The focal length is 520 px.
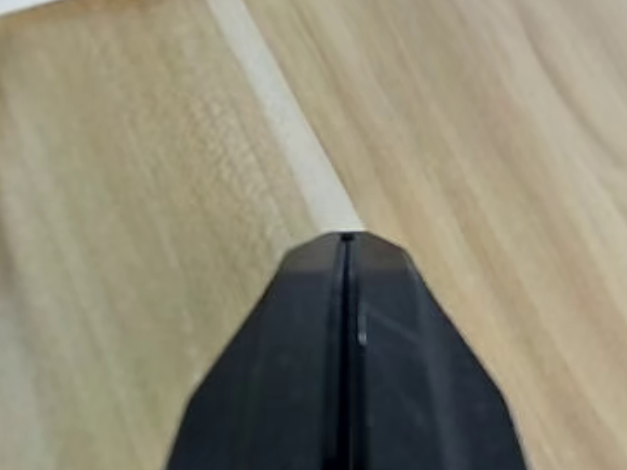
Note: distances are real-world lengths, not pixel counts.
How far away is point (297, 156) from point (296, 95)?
0.65 inches

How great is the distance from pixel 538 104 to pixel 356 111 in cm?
6.1

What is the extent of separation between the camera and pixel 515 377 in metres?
0.12

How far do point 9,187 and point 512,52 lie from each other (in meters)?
0.14

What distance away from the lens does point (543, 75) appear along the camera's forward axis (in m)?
0.16

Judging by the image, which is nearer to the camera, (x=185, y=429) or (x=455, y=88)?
(x=185, y=429)

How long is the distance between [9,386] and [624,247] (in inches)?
5.88

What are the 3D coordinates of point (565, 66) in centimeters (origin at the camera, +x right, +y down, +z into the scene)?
(7.9, -5.3, 16.5)

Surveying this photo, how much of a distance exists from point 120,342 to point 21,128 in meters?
0.05

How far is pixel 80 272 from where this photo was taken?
0.312 ft

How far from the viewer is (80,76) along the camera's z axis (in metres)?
0.11

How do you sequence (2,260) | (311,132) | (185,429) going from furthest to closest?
1. (311,132)
2. (2,260)
3. (185,429)

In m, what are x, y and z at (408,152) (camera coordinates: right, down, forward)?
(0.024, -0.021, 0.132)

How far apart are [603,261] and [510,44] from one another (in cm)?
7.0

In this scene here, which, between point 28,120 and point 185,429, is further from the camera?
point 28,120

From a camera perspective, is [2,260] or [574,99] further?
[574,99]

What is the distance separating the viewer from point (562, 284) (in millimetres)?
135

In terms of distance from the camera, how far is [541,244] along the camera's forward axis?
0.14 metres

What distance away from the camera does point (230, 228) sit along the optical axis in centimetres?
10.8

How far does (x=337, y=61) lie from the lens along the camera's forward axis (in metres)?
0.13

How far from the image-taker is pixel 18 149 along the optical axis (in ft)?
0.32

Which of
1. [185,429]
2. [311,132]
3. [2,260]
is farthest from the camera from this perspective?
[311,132]

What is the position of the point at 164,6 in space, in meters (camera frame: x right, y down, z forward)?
(-0.035, -0.053, 0.119)
